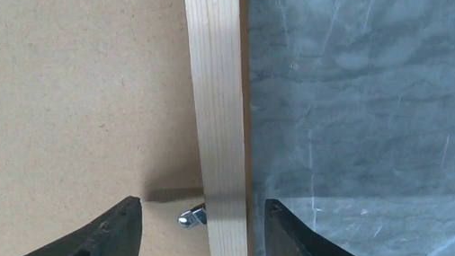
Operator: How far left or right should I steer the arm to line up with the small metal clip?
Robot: 0.4 centimetres left
